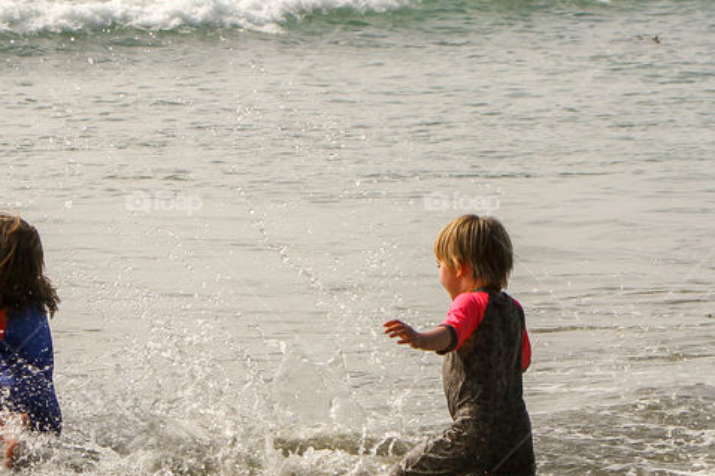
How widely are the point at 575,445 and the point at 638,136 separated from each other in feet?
49.2

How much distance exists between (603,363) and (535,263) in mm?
3660

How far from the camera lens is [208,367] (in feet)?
44.5

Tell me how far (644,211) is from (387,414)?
26.6ft

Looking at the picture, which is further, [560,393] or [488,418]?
[560,393]

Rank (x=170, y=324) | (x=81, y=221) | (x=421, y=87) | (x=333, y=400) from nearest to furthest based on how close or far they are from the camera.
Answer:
(x=333, y=400) → (x=170, y=324) → (x=81, y=221) → (x=421, y=87)

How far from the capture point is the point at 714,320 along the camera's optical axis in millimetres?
15642

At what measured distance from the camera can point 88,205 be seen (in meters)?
20.6

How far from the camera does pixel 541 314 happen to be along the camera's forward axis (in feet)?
52.0

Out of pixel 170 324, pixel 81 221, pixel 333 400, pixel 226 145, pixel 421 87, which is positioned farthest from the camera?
pixel 421 87

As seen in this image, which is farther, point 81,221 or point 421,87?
point 421,87

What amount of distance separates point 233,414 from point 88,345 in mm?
2325

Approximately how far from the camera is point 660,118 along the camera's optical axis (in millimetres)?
28725

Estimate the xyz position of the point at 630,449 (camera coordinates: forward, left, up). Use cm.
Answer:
(1168, -112, -87)

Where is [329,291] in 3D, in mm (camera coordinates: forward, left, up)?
(16401, 163, -309)

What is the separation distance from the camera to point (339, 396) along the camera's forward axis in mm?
13039

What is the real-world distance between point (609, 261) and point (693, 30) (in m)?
26.7

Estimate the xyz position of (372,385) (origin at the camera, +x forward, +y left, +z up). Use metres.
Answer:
(13.57, -0.07, -0.70)

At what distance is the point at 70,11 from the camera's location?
139ft

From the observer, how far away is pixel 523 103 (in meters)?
30.5

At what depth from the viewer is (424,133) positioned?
26.9 metres

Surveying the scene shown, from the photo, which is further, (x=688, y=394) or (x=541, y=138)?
(x=541, y=138)

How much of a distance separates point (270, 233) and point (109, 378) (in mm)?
5590
